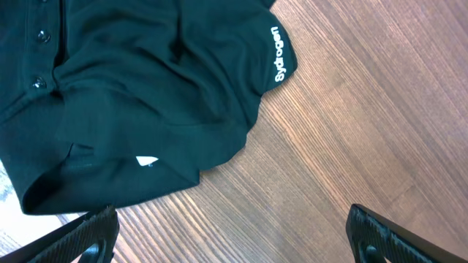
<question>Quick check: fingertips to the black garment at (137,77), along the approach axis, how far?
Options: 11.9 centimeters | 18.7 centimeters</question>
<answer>11.9 centimeters</answer>
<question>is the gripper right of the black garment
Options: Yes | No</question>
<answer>Yes</answer>
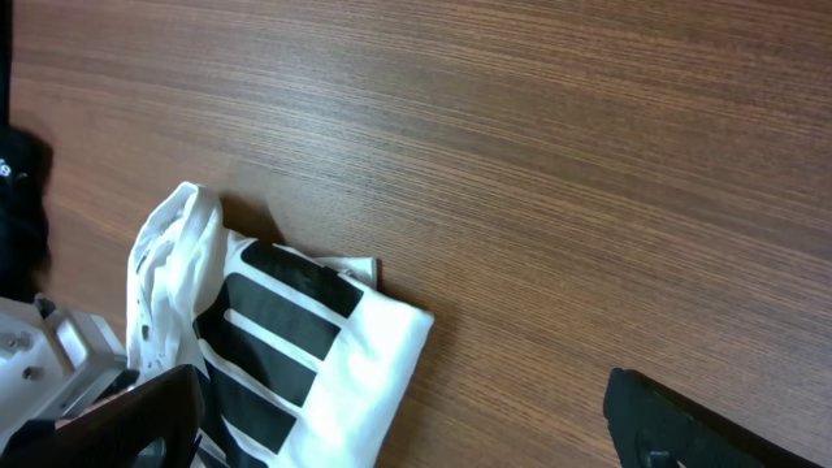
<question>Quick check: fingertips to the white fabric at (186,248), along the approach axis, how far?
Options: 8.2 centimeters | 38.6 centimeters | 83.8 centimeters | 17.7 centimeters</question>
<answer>17.7 centimeters</answer>
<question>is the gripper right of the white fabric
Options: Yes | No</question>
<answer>Yes</answer>
